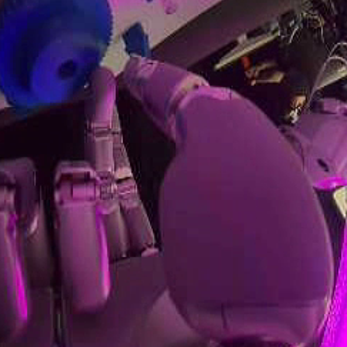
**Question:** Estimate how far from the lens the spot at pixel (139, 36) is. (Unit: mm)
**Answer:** Depth: 135 millimeters.

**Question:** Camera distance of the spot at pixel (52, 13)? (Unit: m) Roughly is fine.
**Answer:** The camera is 0.05 meters from the spot at pixel (52, 13).

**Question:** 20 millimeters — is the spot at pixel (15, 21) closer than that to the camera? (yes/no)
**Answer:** No

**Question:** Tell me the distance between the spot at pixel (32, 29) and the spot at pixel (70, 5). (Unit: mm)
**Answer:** 17 millimeters or so.

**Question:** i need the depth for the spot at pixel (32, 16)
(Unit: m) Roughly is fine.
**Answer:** Its depth is about 0.05 meters.

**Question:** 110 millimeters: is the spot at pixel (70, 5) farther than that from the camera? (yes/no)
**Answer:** No

